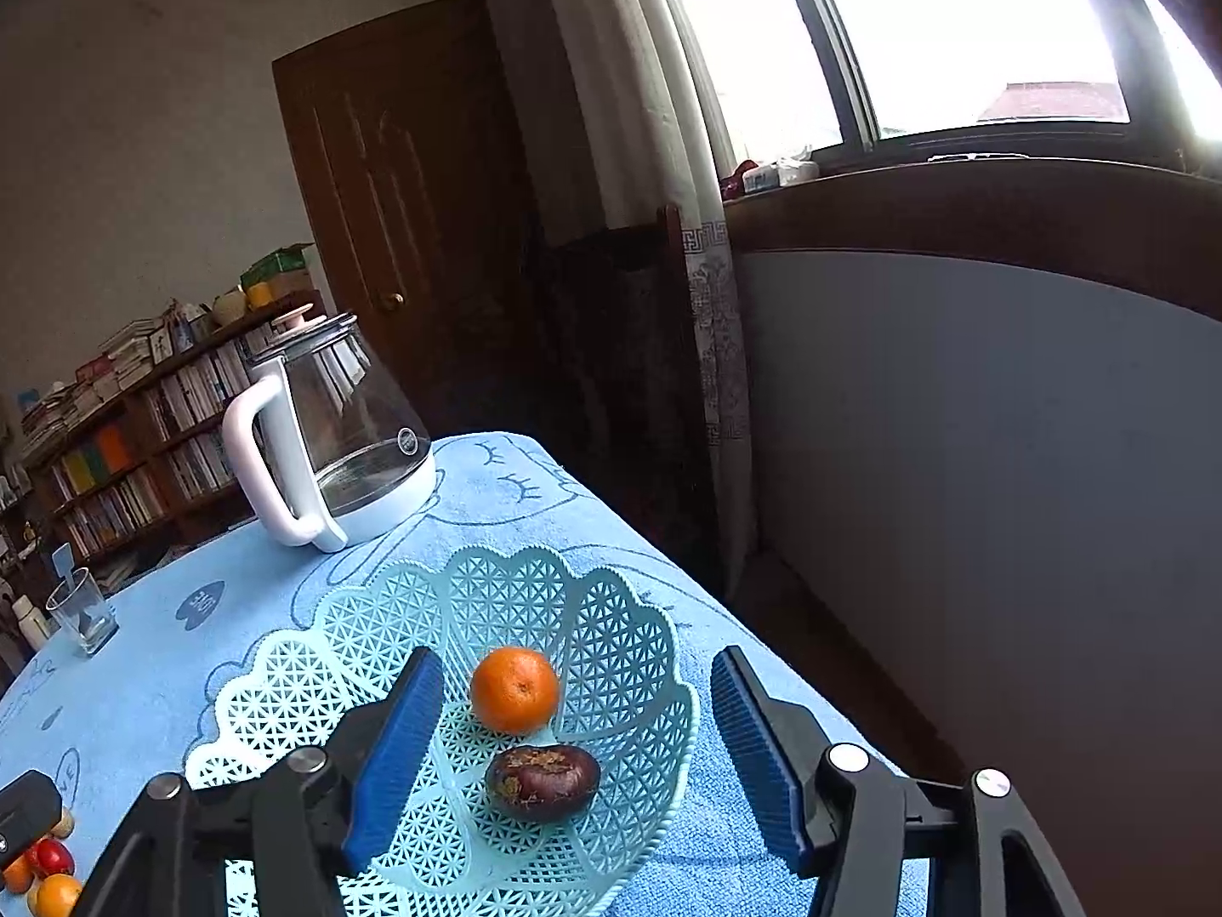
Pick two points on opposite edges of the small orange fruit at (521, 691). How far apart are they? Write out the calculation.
Actual size: about 3.7 cm
Edges: (470, 691), (559, 691)
Apparent size = 559 - 470 = 89 px
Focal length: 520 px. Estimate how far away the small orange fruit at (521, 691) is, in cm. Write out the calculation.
Depth = focal length * actual size / apparent size = 520 * 3.7 / 89 = 21.6 cm
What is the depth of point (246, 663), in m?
0.304
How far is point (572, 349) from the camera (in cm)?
132.5
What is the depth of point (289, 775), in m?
0.069
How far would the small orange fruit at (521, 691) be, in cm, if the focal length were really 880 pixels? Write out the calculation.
Depth = focal length * actual size / apparent size = 880 * 3.7 / 89 = 36.6 cm
